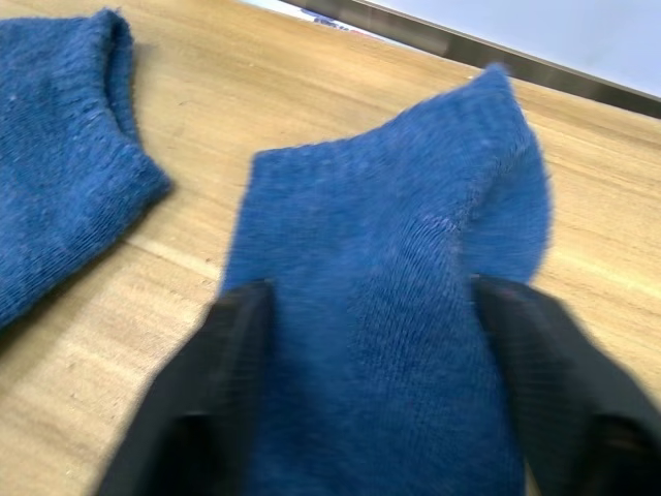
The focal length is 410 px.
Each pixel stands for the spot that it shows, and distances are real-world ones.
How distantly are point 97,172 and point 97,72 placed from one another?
0.040m

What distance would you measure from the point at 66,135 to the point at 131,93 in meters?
0.030

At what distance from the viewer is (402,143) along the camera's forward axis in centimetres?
11.4

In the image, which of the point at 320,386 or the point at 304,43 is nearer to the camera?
the point at 320,386

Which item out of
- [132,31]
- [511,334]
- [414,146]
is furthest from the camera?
[132,31]

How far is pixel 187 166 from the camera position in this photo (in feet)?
0.431

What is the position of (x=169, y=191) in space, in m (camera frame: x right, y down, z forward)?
(-0.051, -0.017, 0.127)

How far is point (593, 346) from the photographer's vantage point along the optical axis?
0.071 meters

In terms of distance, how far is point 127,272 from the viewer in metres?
0.115

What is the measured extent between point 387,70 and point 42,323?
0.140 m

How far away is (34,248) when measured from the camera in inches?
4.15

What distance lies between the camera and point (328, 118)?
0.143m

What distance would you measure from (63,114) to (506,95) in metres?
0.134

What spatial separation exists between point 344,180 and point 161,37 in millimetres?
104

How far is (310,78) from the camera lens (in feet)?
0.494

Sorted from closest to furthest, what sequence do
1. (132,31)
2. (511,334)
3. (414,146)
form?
1. (511,334)
2. (414,146)
3. (132,31)

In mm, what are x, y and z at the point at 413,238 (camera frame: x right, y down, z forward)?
(19, -2, 94)

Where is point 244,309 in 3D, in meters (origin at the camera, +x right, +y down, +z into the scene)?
(-0.017, 0.013, 0.081)

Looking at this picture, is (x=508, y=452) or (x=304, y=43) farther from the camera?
(x=304, y=43)

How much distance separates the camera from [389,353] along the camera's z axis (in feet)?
0.292

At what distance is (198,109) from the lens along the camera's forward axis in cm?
14.3

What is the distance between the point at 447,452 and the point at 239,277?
0.066 meters
